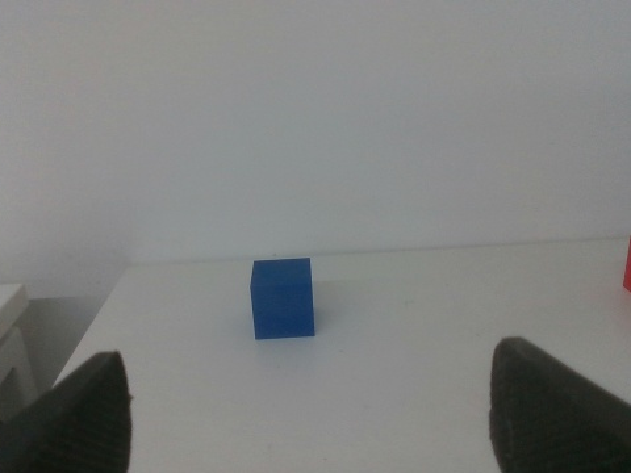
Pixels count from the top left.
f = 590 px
Say the depth of the spot at pixel (132, 90). (Unit: cm) Just the number.
59.0
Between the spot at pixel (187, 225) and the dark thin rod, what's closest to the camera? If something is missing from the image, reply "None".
None
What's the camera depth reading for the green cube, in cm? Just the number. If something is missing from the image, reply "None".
None
the depth at the spot at pixel (87, 224), in cm? Just the number.
64.5
depth of the blue cube
(Unit: cm) Just the number. If something is missing from the image, reply "None".
49.3
